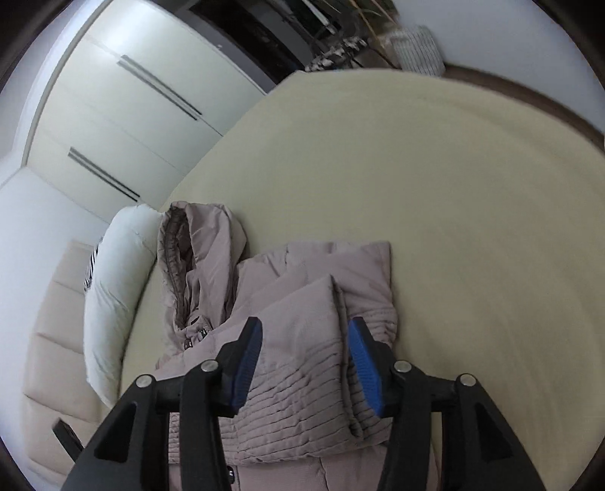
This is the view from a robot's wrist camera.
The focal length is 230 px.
the spot at (219, 294) depth (from camera) (millimeters): 262
line length the spot at (309, 410) to the spot at (433, 384) (millimeters): 75
closer: the spot at (309, 410) or the spot at (433, 384): spot at (433, 384)
spatial distance the spot at (125, 182) to the spot at (178, 81) (millimeters): 999
est. distance the spot at (228, 193) to the spot at (164, 234) (millimeters): 201
depth at the spot at (228, 193) (millimeters): 528
viewer distance to the spot at (178, 81) (millimeters): 1166
